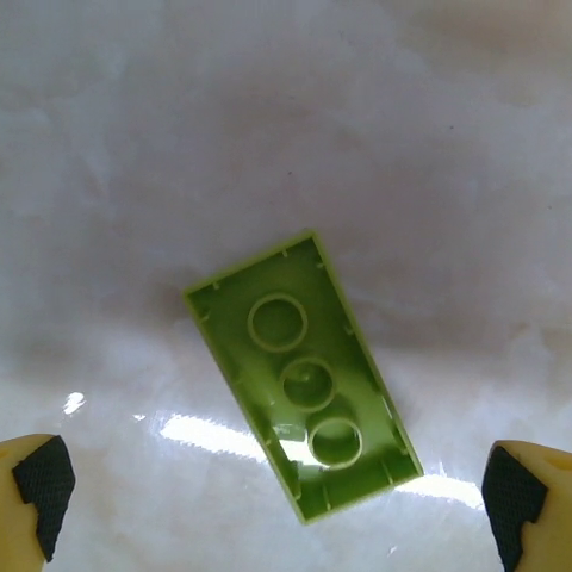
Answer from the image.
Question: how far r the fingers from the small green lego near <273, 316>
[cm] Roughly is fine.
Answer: 3 centimeters

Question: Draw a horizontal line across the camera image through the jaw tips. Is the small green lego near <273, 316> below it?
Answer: no

